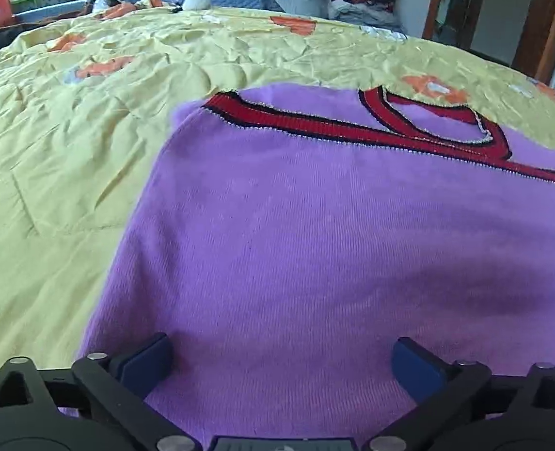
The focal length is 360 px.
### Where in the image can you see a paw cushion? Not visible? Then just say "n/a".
n/a

### Where in the image do you see a yellow flowered bedspread, and how far from the camera (in mm)? Not visible? Then just say "n/a".
(21,149), 259 millimetres

